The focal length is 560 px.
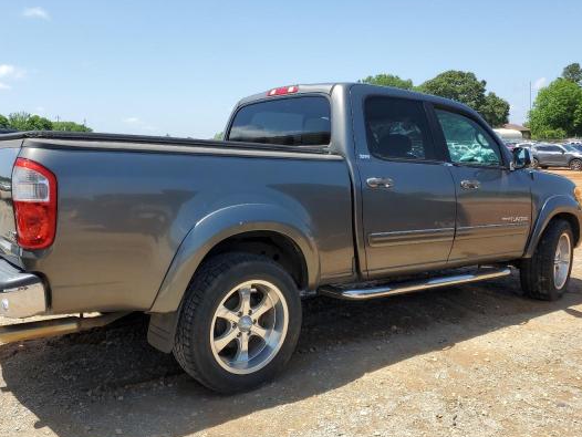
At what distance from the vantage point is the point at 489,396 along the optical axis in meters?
3.38

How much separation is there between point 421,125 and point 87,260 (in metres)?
2.91

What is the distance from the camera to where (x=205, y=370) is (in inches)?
123

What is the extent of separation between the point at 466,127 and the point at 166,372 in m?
3.28

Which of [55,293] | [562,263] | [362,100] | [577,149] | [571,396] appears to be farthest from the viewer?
[577,149]

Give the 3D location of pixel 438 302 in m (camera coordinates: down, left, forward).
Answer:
(0.82, -1.44, 5.44)

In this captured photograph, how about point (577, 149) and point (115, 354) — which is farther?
point (577, 149)

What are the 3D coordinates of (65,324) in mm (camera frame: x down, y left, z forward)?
(558, 1182, 2901)

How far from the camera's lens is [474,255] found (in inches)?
191

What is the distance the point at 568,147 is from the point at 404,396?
35597 millimetres

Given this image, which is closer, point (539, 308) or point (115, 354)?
point (115, 354)

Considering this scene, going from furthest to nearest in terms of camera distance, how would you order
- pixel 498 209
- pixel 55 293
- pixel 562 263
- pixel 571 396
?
pixel 562 263 > pixel 498 209 > pixel 571 396 > pixel 55 293

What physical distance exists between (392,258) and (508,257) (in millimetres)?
1696

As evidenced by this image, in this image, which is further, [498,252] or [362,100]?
[498,252]

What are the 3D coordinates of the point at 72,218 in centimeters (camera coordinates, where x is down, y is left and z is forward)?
(0, 105, 266)

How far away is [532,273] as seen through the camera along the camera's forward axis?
5570mm

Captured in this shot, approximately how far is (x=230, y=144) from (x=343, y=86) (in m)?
1.17

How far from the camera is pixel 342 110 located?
4.04 metres

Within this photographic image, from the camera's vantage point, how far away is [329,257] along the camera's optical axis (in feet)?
12.2

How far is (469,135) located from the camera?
5.01 metres

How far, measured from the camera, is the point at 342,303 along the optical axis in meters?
5.25

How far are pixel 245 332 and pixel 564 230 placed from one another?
391 cm

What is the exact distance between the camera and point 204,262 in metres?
3.25
